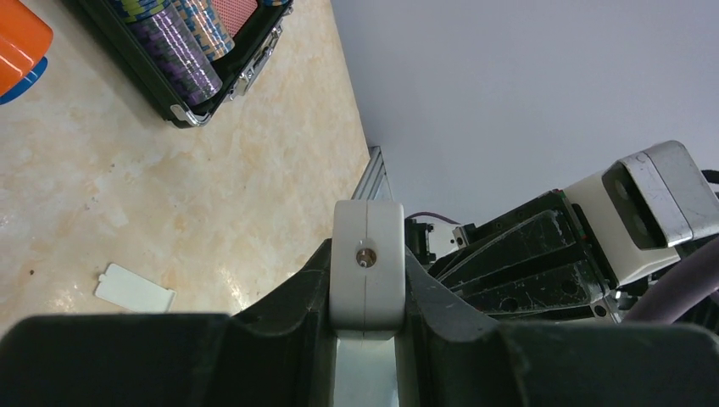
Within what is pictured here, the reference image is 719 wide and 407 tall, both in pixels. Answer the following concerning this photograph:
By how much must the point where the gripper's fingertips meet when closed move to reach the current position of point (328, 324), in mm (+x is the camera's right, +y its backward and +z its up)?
(-10, 52, -13)

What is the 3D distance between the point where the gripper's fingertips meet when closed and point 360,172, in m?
0.62

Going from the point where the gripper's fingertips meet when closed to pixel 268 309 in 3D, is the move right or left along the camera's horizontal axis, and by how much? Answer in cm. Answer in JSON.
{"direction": "left", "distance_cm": 2.1}

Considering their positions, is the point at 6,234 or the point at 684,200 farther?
the point at 6,234

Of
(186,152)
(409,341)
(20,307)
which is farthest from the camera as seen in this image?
(186,152)

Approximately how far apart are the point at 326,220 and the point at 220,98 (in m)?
0.31

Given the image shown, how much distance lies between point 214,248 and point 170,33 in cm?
18.7

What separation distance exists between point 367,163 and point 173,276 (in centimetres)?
55.5

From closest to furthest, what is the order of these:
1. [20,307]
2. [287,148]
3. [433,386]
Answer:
[433,386], [20,307], [287,148]

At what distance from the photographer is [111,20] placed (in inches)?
9.22

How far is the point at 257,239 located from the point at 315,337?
35.6 cm

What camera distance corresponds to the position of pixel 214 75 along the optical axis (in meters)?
0.29

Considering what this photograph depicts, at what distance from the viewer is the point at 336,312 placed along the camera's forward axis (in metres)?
0.10

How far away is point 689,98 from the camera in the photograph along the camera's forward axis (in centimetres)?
67.3

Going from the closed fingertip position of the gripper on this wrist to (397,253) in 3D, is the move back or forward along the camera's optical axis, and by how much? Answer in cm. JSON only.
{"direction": "back", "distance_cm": 5.1}

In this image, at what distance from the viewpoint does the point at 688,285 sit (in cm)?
9.1

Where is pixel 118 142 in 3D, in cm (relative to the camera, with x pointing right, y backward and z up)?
(-18.0, -26.3, 4.5)

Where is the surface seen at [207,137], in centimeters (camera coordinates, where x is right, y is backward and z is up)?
(-15.2, -34.9, 6.3)

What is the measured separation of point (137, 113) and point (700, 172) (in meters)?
0.34

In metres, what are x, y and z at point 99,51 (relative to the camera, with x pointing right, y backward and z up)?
(-0.186, -0.254, 0.107)

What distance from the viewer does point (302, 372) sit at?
6.3 cm

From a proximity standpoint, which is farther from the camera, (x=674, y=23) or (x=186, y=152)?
(x=674, y=23)

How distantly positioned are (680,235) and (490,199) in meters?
0.77

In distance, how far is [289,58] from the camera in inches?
20.12

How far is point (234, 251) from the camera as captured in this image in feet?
1.24

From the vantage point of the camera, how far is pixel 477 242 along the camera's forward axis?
0.822 ft
